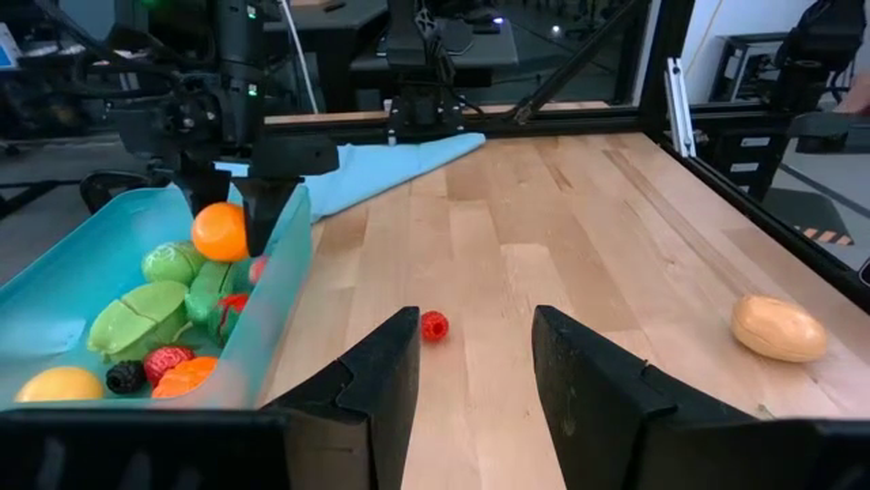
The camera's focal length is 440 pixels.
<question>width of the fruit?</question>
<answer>That'd be about 42 mm.</answer>
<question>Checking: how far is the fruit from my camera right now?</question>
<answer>Roughly 352 mm.</answer>
